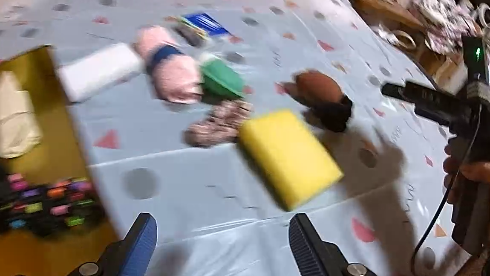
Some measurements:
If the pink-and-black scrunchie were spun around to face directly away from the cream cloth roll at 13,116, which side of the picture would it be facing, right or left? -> Right.
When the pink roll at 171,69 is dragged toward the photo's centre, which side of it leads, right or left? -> Right.
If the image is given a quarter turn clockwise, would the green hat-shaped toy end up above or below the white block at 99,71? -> Below.
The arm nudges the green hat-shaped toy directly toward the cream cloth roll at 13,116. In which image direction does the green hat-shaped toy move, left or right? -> Left.
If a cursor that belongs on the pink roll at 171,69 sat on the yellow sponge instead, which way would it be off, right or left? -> Right.
